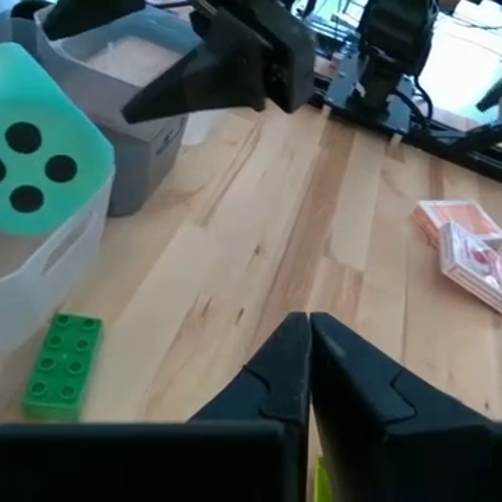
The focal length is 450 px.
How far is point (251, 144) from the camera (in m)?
0.538
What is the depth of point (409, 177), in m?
0.584
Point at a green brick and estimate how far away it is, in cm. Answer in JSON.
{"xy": [66, 357], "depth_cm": 27.9}
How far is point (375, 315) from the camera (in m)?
0.402
